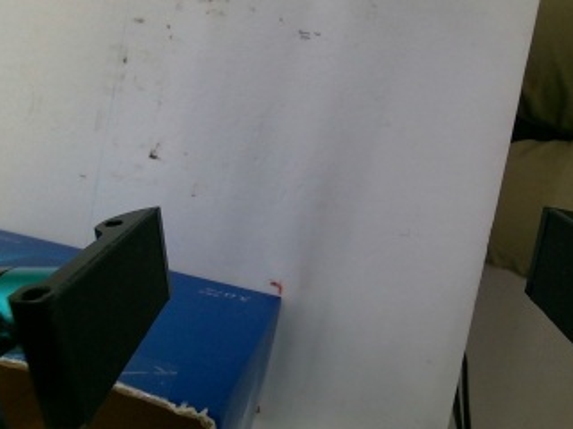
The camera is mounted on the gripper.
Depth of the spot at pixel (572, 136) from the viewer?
approx. 44.6 centimetres

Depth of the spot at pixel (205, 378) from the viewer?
approx. 16.4 centimetres

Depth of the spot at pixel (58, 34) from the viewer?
approx. 30.8 centimetres

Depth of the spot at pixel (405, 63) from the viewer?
approx. 27.7 centimetres

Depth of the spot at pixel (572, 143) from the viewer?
approx. 41.7 centimetres

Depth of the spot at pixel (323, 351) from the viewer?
approx. 28.7 centimetres

